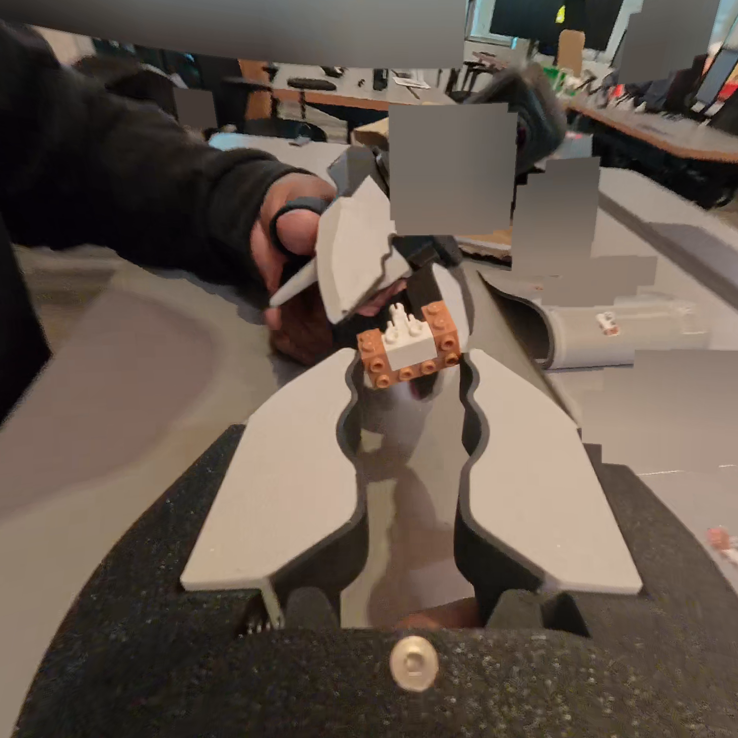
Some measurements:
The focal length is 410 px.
Need depth of the point at x=88, y=533 from the camera. Measure in centimetres. Just the number. Answer: 18.9
Need depth of the point at x=382, y=402 from the camera. Measure in centimetres. Just the number. Answer: 25.6
Need depth of the point at x=629, y=125 from the camera. Measure in centimetres. Just the number. Answer: 213.9
Need depth of the point at x=511, y=295 from the camera. Measure in centimetres. Just the number. Answer: 32.5
Need depth of the point at x=318, y=430 from the camera. Measure in centimetres. Just the number. Answer: 9.4
Need depth of the point at x=652, y=194 from the camera. Measure in centimetres. Just the number. Answer: 65.8
what is distance of the point at x=585, y=74 to the camera
Measure in centimetres. Just the number. Answer: 326.5
Not the pixel distance, the real one: how far is the point at x=511, y=295 from the point at x=629, y=125, in centimetres? Just the number. Answer: 258.3
